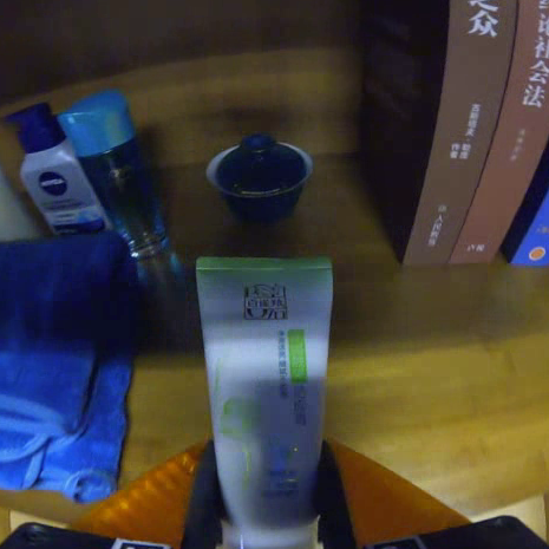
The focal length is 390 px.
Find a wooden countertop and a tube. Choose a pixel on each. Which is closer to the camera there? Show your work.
Wooden countertop: at (462, 367), depth ≈ 20.2 cm
Tube: at (265, 379), depth ≈ 10.8 cm
Depths: 10.8 < 20.2
Answer: tube
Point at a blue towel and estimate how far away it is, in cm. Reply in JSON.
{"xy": [1, 355], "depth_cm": 15.8}
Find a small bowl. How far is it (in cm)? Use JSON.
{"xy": [259, 178], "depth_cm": 27.1}
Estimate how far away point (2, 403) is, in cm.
14.2
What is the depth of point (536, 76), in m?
0.126
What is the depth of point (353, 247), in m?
0.272
